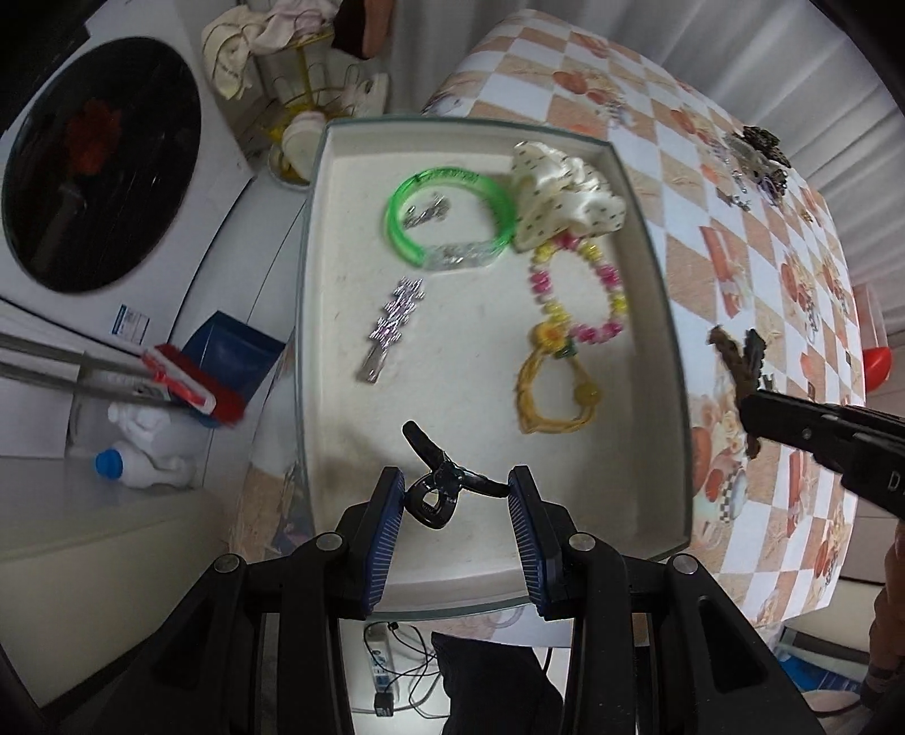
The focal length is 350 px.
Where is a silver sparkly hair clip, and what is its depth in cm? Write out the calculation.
Location: (391, 328)
Edge pixels: (359, 380), (416, 278)
Span in pixels = √((416 - 359)² + (380 - 278)²) = 117 px
True span ≈ 6.6 cm
Distance = focal length × true span / span in pixels = 350 × 6.6 / 117 = 19.7 cm
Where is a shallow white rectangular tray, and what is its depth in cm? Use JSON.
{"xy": [650, 282], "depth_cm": 19.3}
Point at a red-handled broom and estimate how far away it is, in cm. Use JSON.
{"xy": [192, 385], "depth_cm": 52.2}
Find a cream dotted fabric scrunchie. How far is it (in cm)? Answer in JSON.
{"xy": [565, 191], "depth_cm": 16.8}
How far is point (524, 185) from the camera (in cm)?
17.4
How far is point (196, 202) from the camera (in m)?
0.573
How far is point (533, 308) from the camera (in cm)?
20.1
